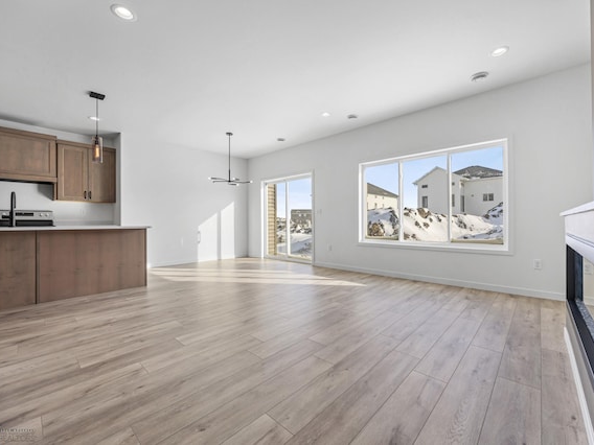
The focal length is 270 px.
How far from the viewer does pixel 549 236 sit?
3.13 m

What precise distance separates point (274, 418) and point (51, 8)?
353 centimetres

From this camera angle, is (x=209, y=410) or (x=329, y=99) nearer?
(x=209, y=410)

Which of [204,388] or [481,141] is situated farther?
[481,141]

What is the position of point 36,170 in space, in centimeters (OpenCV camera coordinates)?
(-454, -90, 485)

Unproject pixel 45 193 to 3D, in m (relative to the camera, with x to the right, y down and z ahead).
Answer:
(-4.72, -0.54, 5.23)

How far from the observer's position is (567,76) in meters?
2.99

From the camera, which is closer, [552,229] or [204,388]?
[204,388]

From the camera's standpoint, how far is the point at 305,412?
138 centimetres

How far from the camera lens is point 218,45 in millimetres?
2760

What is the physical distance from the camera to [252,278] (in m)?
4.74

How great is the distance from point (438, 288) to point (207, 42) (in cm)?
417

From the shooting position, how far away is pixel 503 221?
3553mm

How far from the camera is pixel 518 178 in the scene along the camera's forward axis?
132 inches

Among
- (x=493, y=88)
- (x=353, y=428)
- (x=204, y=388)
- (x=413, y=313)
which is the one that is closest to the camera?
(x=353, y=428)

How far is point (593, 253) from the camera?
1067 mm

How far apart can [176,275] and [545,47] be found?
612cm

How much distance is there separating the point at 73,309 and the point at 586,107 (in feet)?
20.7

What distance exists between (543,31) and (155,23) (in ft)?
11.9

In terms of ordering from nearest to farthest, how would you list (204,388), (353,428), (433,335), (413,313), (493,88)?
(353,428), (204,388), (433,335), (413,313), (493,88)

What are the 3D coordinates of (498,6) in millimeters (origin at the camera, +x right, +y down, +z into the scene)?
(1706, -1823, 2163)

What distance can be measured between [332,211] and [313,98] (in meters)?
2.38

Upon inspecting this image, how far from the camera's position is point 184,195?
6.55 meters
